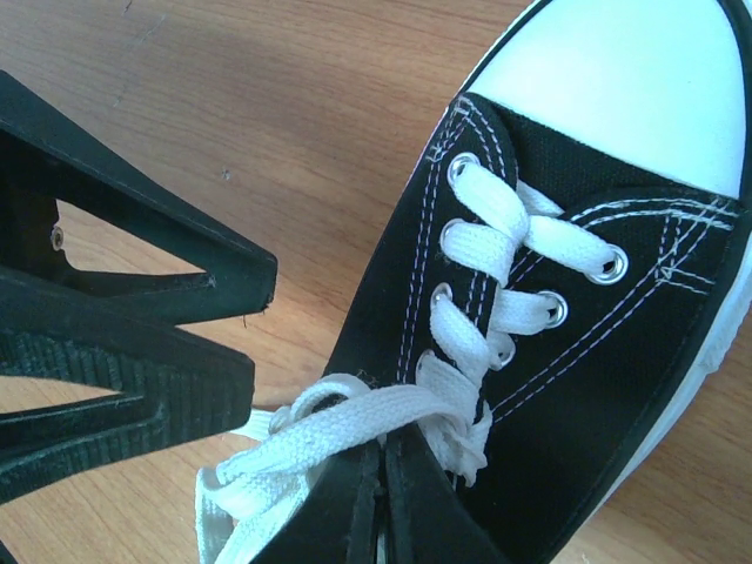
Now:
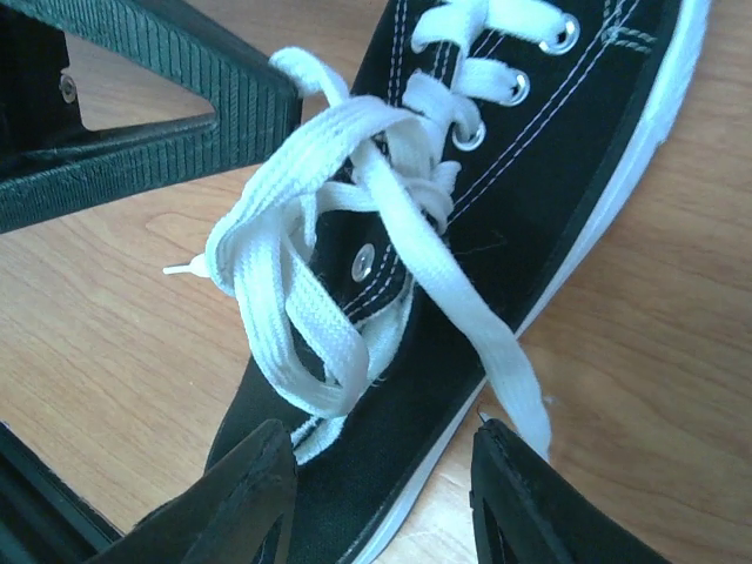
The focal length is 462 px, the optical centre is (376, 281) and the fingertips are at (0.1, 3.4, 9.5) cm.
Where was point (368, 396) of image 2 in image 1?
out of view
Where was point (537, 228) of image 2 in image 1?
[566, 472]
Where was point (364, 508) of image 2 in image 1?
out of view
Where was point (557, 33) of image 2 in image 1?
[603, 264]
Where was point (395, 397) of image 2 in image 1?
out of view
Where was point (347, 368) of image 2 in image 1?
out of view
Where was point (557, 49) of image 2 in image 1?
[603, 279]
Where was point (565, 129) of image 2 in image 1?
[605, 367]
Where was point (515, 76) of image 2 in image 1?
[554, 302]
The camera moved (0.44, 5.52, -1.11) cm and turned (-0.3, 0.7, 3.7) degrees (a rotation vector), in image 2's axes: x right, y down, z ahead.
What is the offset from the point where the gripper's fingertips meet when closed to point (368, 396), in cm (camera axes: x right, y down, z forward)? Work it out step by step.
In image 1: out of view, so can't triangulate
Depth ≈ 12.7 cm
Right of the camera = (x - centre x) × depth / focal length = (368 - 376) × 12.7 / 462 = -0.2 cm
Down from the camera = (y - centre y) × depth / focal length = (396 - 281) × 12.7 / 462 = 3.2 cm
From the fingertips = (right, down, depth) - fingertips = (-0.2, 3.2, 12.7) - (0.1, 3.4, 9.5) = (-0.3, -0.2, 3.2) cm
Between the fingers? no
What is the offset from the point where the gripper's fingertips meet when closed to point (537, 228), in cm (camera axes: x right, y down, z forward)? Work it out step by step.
In image 1: (566, 472)
Lens distortion: small
With the camera's turn undone = (566, 472) rotated by (0.3, -0.7, -3.7) degrees = (571, 456)
Disparity in y = 456 - 228 = 228 px
Pixels from centre = 456 - 281 = 175 px
Depth = (focal length × move down - pixels from centre × move ahead) / disparity = (462 × 5.52 - 175 × (-1.11)) / 228 = (2550.24 - (-194.25)) / 228 = 2744.49 / 228 = 12.0 cm
Right of the camera = (x - centre x) × depth / focal length = (537 - 376) × 12.0 / 462 = 4.2 cm
Down from the camera = (y - centre y) × depth / focal length = (228 - 281) × 12.0 / 462 = -1.4 cm
From the fingertips = (right, down, depth) - fingertips = (4.2, -1.4, 12.0) - (0.1, 3.4, 9.5) = (4.1, -4.8, 2.5) cm
Between the fingers? no
